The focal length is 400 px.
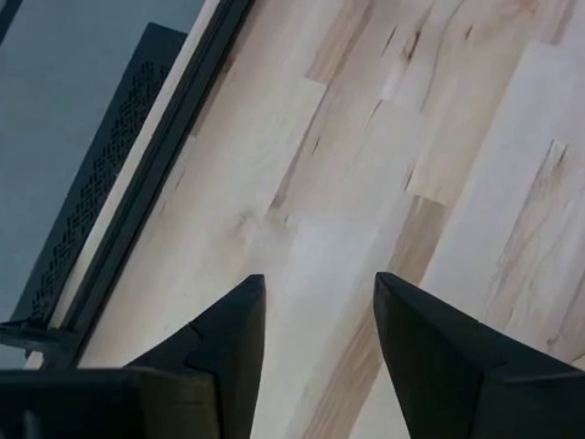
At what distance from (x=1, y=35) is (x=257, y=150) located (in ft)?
5.82

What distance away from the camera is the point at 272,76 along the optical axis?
345 mm

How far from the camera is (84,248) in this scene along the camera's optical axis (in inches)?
13.52

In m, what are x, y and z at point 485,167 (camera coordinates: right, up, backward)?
(0.148, 0.040, -0.306)

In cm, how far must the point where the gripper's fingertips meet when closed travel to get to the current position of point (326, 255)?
20.7

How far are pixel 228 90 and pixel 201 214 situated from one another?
112 mm

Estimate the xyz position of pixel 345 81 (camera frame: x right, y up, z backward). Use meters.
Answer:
(0.044, 0.116, -0.334)

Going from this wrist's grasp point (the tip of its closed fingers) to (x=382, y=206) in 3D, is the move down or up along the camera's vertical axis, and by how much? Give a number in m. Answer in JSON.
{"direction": "up", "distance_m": 0.030}

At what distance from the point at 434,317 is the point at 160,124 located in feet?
1.03

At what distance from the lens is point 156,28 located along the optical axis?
27.11 inches

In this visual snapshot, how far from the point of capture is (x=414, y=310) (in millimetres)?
80

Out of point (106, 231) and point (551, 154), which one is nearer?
point (551, 154)

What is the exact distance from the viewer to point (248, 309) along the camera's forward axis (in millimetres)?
81

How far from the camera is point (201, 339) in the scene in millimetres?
68

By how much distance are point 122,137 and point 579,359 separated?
672 millimetres

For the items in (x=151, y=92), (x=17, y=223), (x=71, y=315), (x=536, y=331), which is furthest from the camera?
(x=17, y=223)

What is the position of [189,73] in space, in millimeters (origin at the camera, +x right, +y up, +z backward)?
(-90, 127, -343)

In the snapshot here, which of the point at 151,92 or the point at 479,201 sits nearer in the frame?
the point at 479,201

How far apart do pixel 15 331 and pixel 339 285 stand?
26.7 cm

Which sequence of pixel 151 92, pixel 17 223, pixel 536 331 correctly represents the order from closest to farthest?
pixel 536 331 < pixel 151 92 < pixel 17 223

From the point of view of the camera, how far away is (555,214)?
293 mm

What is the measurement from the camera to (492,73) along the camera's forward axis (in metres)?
0.32

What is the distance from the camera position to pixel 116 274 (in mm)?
340

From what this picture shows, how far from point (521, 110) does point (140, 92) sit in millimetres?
588

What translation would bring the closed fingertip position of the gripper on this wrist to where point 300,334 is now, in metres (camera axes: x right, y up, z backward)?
(-0.001, -0.071, -0.201)

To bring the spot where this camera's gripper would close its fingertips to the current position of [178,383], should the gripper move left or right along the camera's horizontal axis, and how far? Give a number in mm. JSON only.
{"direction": "left", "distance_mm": 20}

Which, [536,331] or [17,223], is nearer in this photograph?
[536,331]
